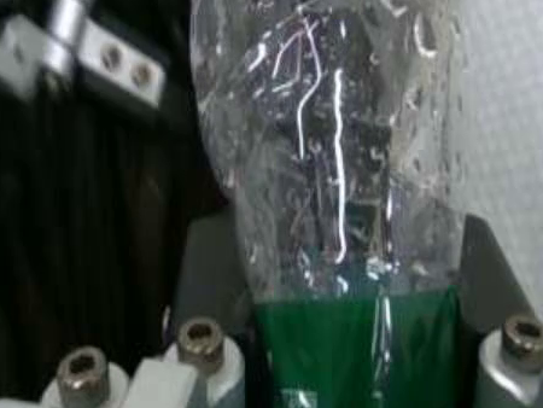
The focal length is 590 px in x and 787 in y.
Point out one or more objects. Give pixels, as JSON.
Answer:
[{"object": "clear plastic bottle", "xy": [333, 83]}]

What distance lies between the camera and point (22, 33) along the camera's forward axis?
0.532ft

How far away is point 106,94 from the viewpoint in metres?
0.184

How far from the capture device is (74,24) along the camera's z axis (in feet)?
0.561

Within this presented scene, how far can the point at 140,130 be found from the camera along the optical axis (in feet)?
0.653
